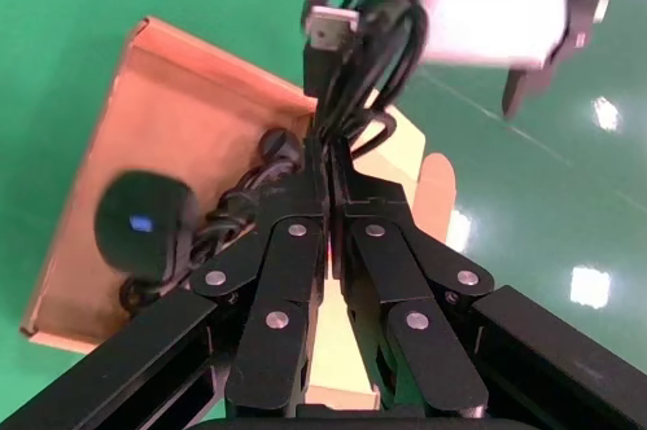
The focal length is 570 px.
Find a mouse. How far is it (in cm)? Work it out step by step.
Position in the image: (147, 211)
Opposite edges: (132, 276), (157, 174)
Size in pixels = sqrt((157 - 132)^2 + (276 - 174)^2) = 105 px
Real size ≈ 7.9 cm
Depth = focal length * real size / size in pixels = 570 * 7.9 / 105 = 42.9 cm
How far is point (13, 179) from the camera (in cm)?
39.5
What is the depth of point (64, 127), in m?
0.418
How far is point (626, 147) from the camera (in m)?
0.880
